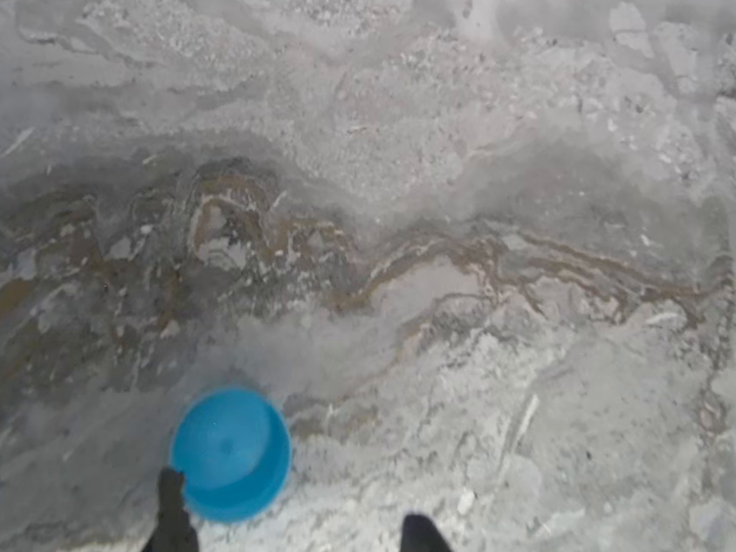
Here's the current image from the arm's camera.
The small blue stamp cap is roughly 2.4 centimetres across.
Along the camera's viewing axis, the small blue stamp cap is 12.9 centimetres out.
